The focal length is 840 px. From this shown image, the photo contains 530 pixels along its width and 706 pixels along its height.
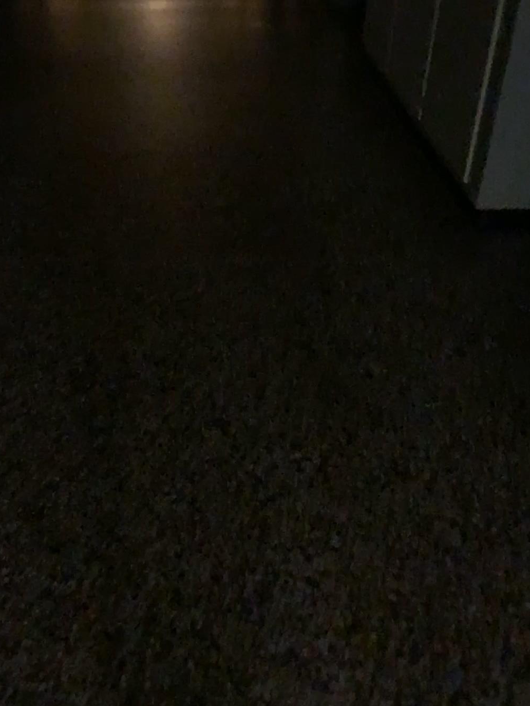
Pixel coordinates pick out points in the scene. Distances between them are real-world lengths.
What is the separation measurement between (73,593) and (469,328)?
1.42 metres

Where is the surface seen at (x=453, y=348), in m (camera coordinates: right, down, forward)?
(0.54, -0.01, 2.41)

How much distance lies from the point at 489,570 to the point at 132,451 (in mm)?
843

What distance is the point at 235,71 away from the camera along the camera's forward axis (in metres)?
4.59

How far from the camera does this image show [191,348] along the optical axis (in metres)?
2.34

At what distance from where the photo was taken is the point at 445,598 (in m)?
1.66

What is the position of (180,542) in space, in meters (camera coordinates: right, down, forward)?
(-0.18, 0.40, 1.75)

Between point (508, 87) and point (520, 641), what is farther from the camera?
point (508, 87)

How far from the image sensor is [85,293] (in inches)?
101

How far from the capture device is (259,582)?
1.67 metres

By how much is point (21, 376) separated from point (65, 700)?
98cm

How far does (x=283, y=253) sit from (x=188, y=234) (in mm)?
352

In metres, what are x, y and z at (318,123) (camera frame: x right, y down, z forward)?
(0.25, -1.07, 3.96)

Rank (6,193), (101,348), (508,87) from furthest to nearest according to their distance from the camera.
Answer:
1. (6,193)
2. (508,87)
3. (101,348)

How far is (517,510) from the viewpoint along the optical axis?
1873 mm

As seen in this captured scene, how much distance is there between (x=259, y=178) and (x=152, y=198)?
462 millimetres

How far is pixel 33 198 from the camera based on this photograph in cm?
313

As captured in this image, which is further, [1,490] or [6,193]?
[6,193]

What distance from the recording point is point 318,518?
5.98 ft

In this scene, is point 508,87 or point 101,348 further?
point 508,87

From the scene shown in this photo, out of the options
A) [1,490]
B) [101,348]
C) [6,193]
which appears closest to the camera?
[1,490]

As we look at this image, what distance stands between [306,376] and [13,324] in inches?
33.6

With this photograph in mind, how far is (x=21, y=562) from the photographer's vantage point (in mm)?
1681
